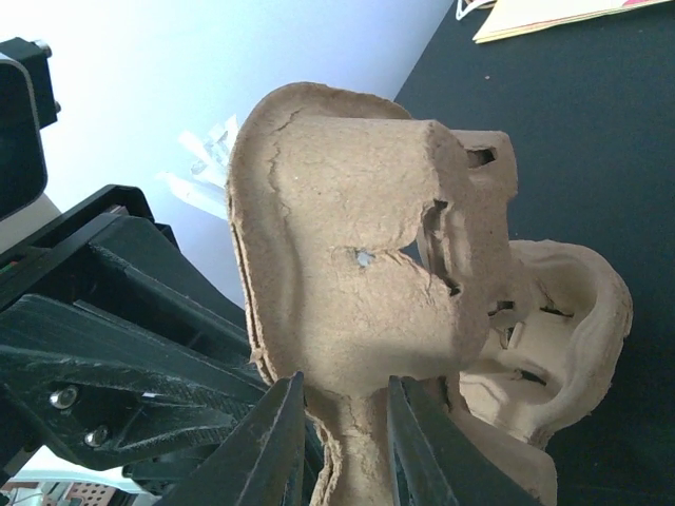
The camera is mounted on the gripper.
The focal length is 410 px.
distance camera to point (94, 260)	130 mm
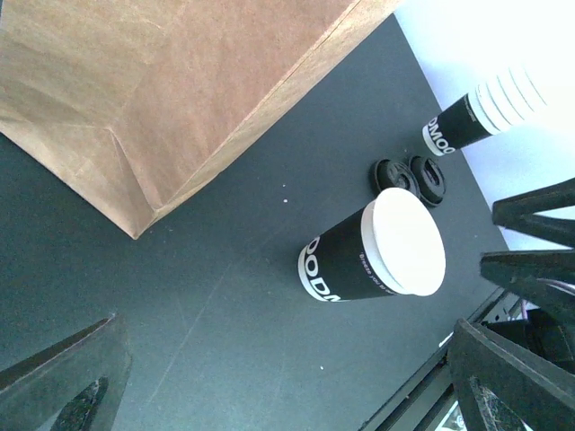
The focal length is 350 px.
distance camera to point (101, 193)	241 mm
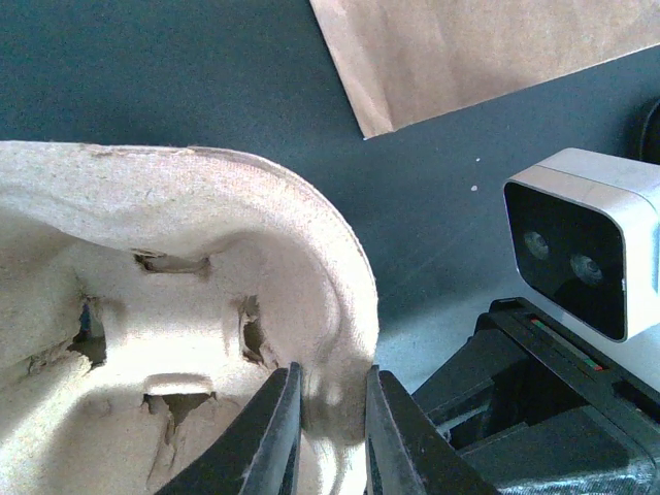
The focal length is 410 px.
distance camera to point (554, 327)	146 mm
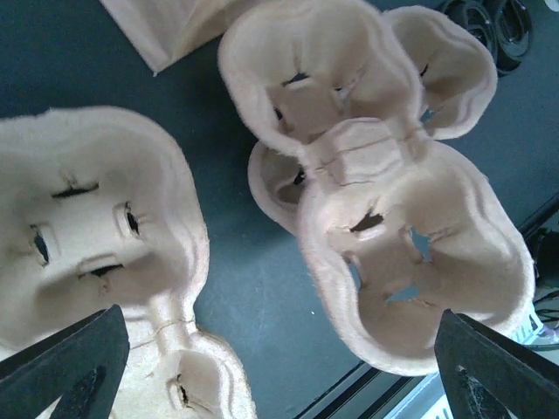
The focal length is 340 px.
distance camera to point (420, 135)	177 mm
